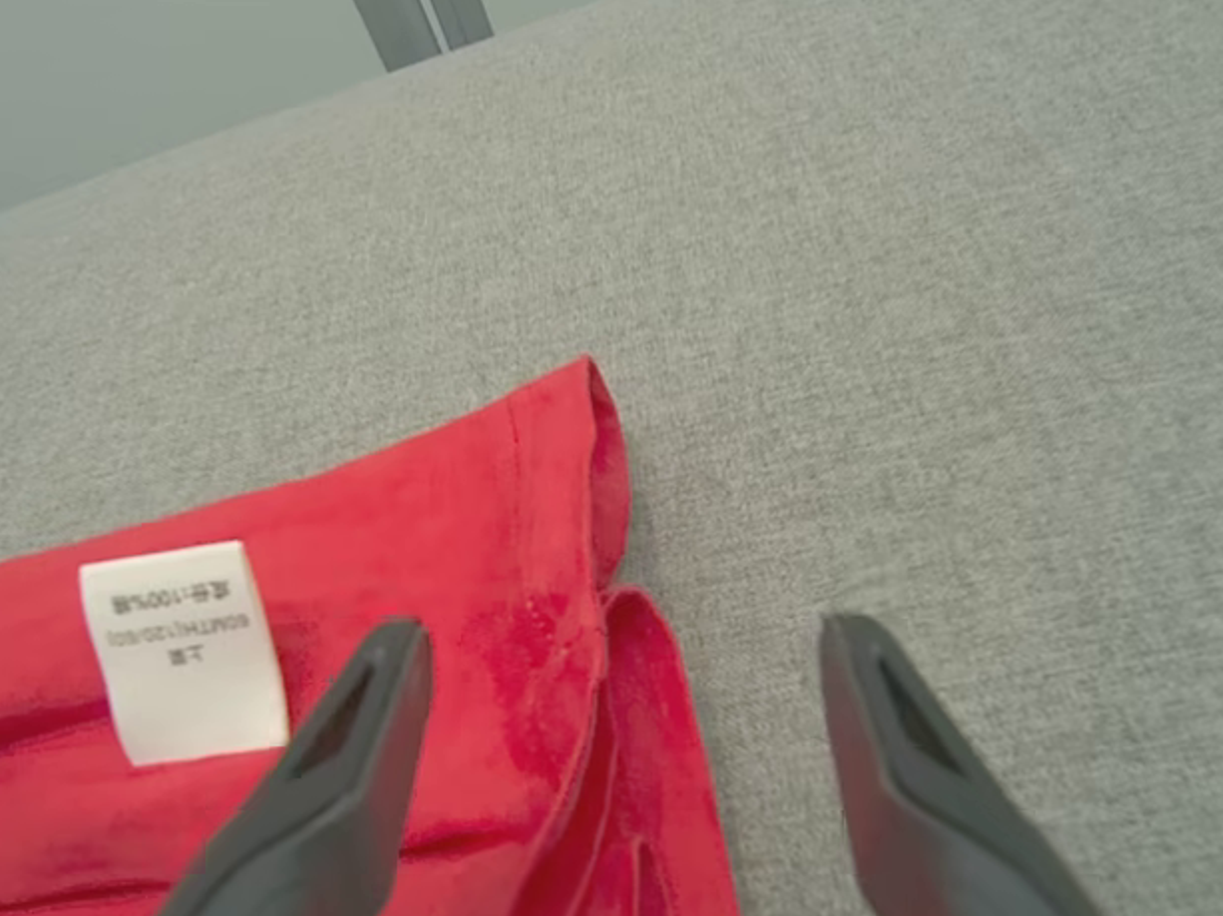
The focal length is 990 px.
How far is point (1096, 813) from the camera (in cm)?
12.8
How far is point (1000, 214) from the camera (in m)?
0.198
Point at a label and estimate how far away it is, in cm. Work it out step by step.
Position in the image: (176, 617)
Edges: (103, 671), (269, 638)
Size in the image = √((269 − 103)² + (671 − 638)²) = 169 px
True size ≈ 2.6 cm
Depth = focal length × true size ÷ size in the image = 990 × 2.6 ÷ 169 = 15.2 cm
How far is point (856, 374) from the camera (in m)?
0.182
